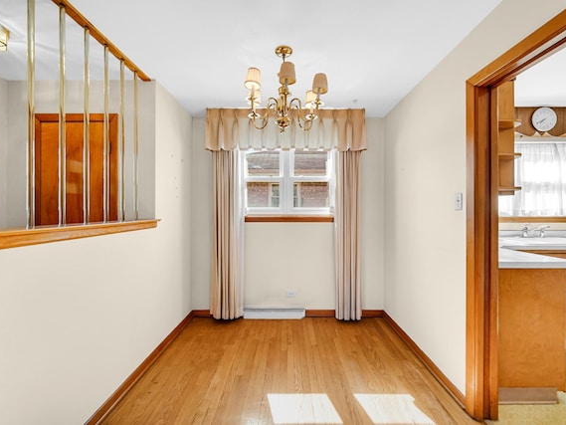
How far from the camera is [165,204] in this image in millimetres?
2823

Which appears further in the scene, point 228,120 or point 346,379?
point 228,120

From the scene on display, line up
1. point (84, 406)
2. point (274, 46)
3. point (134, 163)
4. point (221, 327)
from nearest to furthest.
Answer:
1. point (84, 406)
2. point (274, 46)
3. point (134, 163)
4. point (221, 327)

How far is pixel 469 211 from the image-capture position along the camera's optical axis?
6.16 feet

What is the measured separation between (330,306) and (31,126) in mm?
3126

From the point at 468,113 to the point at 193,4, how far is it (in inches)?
68.3

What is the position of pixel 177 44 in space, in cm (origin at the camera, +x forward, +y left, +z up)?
(206, 71, 113)

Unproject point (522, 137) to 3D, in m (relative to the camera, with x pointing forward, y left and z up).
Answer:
(3.34, -2.67, 0.83)

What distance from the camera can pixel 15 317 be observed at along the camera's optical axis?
1.30 m

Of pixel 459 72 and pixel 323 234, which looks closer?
pixel 459 72

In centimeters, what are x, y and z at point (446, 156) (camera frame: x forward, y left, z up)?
(218, -118, 40)

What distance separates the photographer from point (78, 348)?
1.69 meters

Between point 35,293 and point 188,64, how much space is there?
182 centimetres

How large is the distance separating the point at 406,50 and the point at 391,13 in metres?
0.47

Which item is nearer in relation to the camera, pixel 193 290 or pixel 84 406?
pixel 84 406

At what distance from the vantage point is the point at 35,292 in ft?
4.59

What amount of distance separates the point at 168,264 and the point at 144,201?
26.2 inches

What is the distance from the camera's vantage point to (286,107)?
6.36ft

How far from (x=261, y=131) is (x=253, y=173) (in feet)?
1.85

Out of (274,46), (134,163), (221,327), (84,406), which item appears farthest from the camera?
(221,327)

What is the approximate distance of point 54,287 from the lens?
1509 millimetres

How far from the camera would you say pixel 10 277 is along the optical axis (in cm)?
127

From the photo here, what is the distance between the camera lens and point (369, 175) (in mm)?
3602
